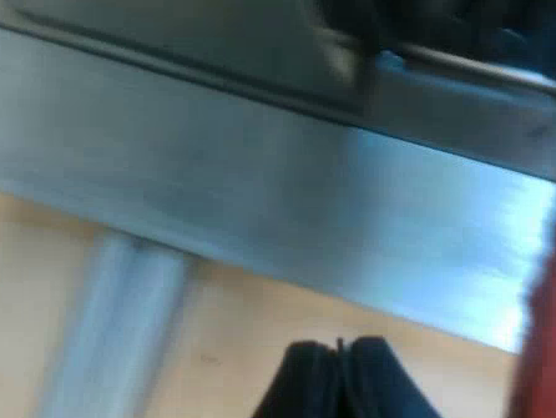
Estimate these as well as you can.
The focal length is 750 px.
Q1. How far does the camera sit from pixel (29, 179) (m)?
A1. 0.240 m

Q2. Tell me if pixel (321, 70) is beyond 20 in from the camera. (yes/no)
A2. no

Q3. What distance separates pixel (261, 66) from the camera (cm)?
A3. 21.8 cm

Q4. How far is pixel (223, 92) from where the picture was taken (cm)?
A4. 23.5 cm

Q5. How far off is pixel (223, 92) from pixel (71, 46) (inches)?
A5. 2.0 in

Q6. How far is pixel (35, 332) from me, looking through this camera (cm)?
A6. 28.1 cm

